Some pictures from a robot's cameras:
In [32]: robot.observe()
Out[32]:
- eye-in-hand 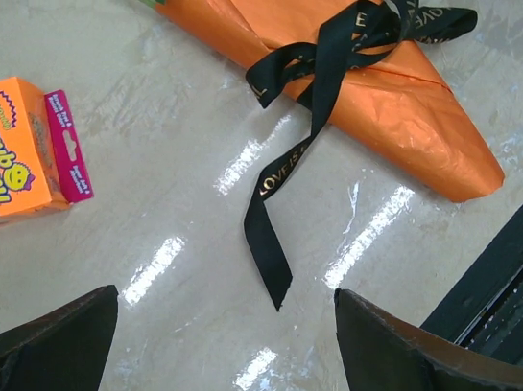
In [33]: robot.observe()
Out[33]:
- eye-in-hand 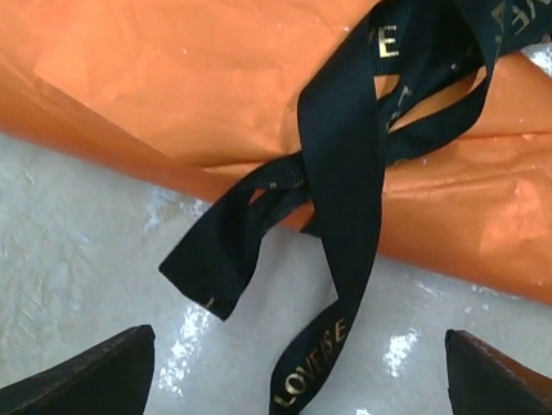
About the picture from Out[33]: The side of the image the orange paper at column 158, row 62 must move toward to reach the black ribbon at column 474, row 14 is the right.
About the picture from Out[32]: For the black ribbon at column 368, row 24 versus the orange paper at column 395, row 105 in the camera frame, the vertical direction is up.
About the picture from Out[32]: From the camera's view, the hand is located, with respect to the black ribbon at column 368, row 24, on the left.
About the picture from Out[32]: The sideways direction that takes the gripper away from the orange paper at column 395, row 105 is left.
